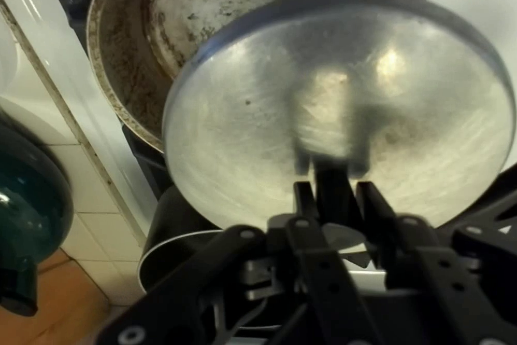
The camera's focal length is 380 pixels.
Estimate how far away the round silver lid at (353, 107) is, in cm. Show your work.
Physical size ≈ 13.5 cm
Edge pixels: (165, 110), (514, 105)
Size in the image = √((514 - 165)² + (110 - 105)²) = 349 px
Distance from the camera = focal length × physical size / size in the image = 380 × 13.5 / 349 = 14.7 cm
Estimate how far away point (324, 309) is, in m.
0.080
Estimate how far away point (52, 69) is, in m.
0.332
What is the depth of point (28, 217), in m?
0.366
